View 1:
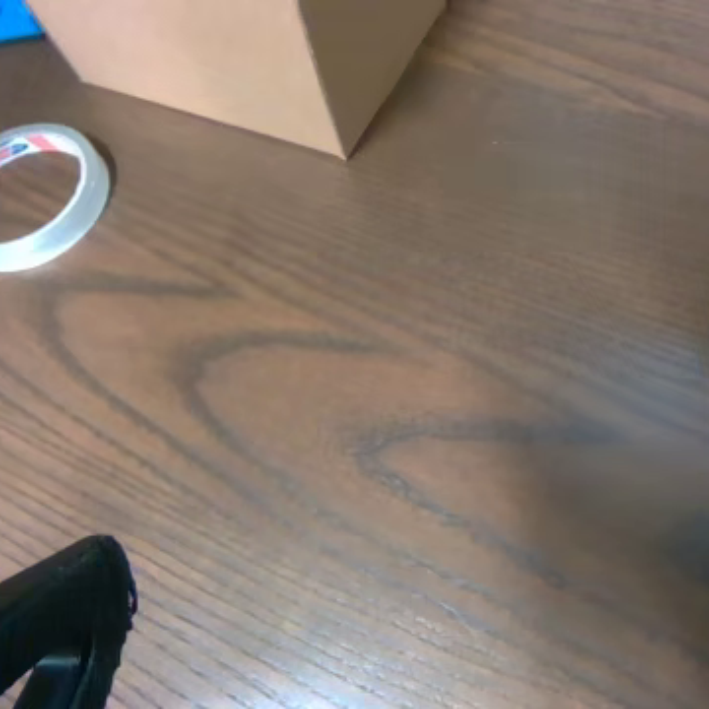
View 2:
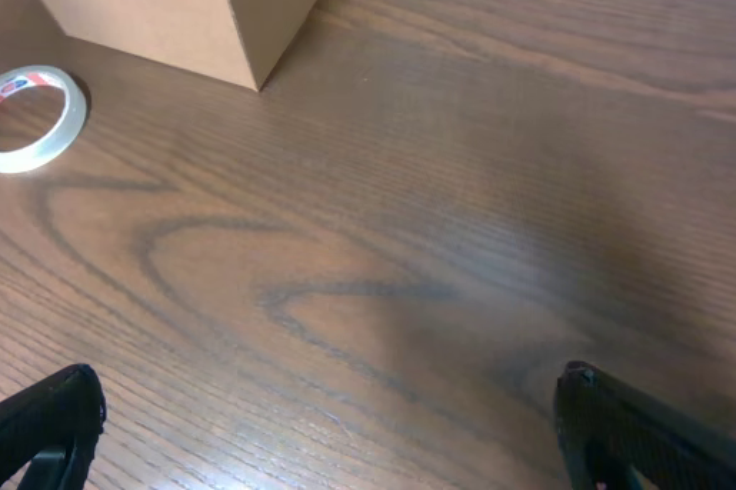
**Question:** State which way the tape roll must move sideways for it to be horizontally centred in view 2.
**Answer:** right

